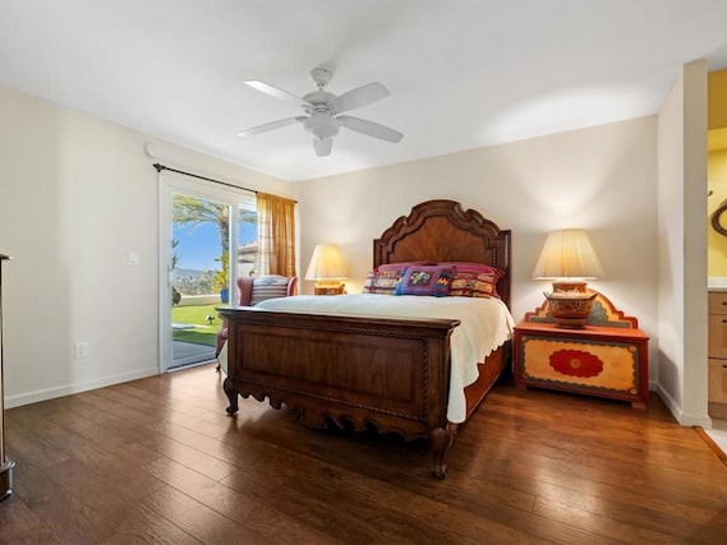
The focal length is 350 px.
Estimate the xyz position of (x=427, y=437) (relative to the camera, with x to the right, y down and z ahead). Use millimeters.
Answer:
(325, 837, 1763)

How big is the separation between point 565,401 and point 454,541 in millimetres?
1891

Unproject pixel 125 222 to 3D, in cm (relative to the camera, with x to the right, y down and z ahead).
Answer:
(-225, -47, 331)

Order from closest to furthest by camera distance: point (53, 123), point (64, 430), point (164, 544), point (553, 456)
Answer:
point (164, 544), point (553, 456), point (64, 430), point (53, 123)

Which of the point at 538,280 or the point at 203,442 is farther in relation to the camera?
the point at 538,280

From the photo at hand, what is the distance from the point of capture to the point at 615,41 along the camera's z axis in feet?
6.76

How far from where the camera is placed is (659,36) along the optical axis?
202 cm

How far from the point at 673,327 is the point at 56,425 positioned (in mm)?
4332

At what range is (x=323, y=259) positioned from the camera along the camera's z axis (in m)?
4.38

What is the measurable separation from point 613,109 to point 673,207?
1.01 m

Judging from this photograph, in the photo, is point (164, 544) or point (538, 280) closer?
point (164, 544)

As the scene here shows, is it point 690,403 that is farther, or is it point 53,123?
point 53,123

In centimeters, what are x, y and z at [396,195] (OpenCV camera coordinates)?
(41, -95, 430)

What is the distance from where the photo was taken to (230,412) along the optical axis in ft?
8.12

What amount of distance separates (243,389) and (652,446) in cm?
254

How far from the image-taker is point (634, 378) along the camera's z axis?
2.55 m

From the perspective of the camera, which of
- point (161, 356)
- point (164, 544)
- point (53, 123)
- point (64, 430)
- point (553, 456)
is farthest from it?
point (161, 356)

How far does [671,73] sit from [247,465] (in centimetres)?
367

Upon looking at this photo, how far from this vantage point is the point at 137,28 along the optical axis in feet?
6.50

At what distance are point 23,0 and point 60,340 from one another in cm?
236

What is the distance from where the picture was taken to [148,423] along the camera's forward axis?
2334 mm

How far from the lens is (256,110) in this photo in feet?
9.66

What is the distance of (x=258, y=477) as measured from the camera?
1.70m
